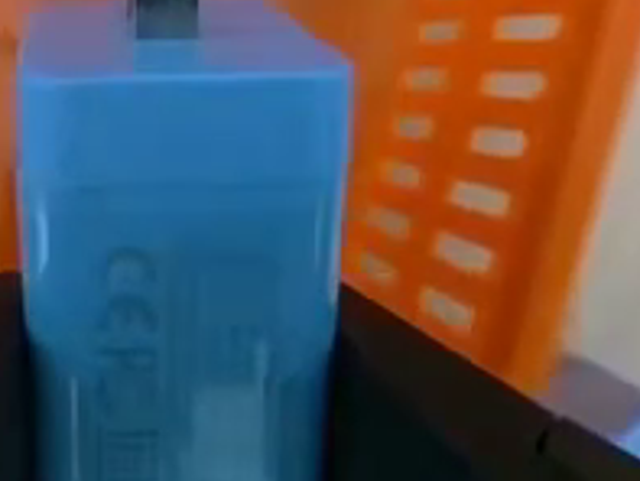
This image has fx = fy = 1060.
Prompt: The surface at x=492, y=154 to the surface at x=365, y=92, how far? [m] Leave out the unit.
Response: 0.038

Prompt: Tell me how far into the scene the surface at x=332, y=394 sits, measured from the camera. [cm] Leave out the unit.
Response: 9.4

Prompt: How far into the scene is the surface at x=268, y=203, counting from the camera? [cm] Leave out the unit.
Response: 8.5

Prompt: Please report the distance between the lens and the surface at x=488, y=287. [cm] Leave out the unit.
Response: 13.1

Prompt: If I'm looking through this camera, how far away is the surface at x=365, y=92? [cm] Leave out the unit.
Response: 17.0

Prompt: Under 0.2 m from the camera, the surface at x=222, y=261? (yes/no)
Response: yes

